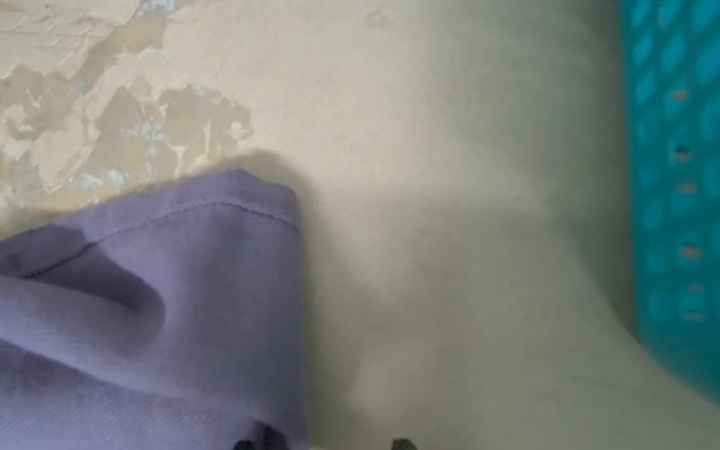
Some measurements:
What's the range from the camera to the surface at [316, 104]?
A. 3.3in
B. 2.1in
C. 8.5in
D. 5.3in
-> D.
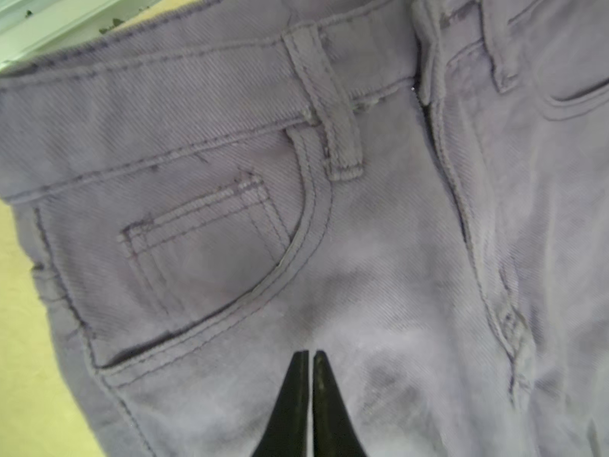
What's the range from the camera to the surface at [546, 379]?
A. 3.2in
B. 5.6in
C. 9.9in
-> B.
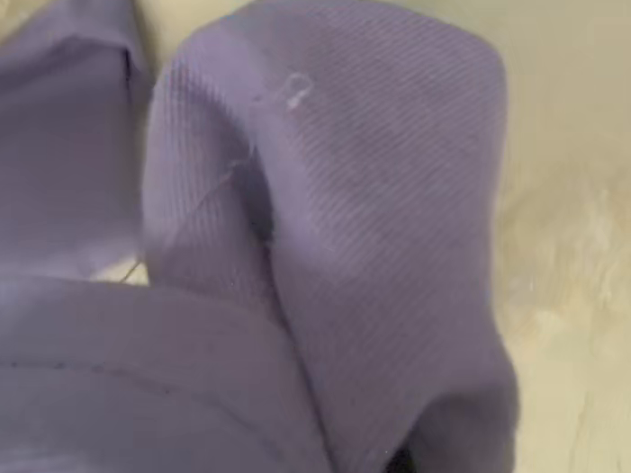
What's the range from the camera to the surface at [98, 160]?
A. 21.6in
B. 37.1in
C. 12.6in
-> C.
